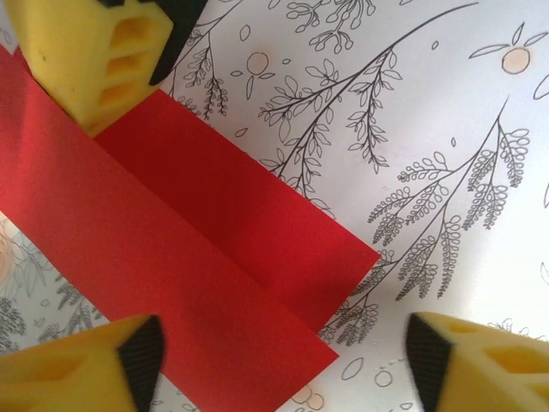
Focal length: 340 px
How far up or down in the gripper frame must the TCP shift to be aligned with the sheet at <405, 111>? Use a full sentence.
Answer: For the arm to point straight at the sheet at <405, 111>, its up/down shift in the gripper's own frame is 5.1 centimetres up.
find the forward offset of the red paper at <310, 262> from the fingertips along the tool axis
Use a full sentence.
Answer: Counting only the direction the gripper points, the red paper at <310, 262> is ahead of the jaw tips by 3.6 centimetres.
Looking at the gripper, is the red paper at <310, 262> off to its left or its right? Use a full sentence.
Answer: To grasp the red paper at <310, 262>, the jaws have to slide right.
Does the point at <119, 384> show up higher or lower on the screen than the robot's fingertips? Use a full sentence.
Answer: In the camera image, the point at <119, 384> appears lower than the robot's fingertips.
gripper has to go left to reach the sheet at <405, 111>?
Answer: no
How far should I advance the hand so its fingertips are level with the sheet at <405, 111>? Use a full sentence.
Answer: The fingertips would draw level with the sheet at <405, 111> after a forward move of 5.2 centimetres.
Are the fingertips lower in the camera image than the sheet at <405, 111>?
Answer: Yes.
